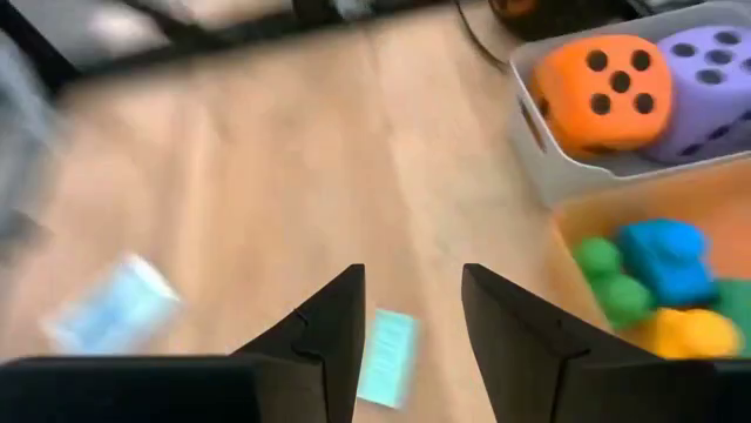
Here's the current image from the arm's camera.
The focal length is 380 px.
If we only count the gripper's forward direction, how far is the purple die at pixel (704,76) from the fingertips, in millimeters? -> 200 millimeters
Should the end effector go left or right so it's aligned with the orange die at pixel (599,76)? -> Right
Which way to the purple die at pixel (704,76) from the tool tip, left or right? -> Right
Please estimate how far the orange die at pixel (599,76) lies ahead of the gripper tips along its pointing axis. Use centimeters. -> 19.3 centimeters
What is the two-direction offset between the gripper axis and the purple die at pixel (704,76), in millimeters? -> 231 millimeters right, then 53 millimeters up
